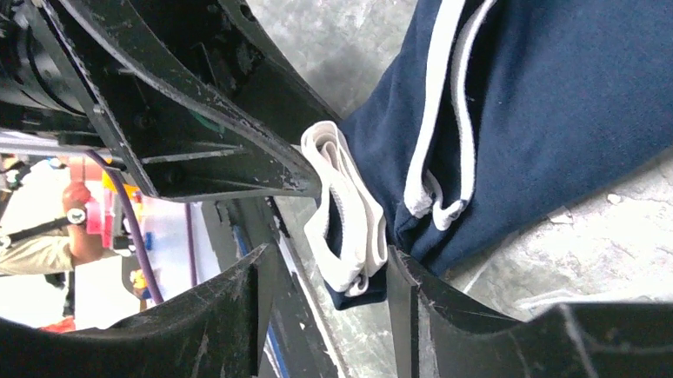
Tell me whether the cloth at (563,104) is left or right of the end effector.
For the cloth at (563,104), it's right.
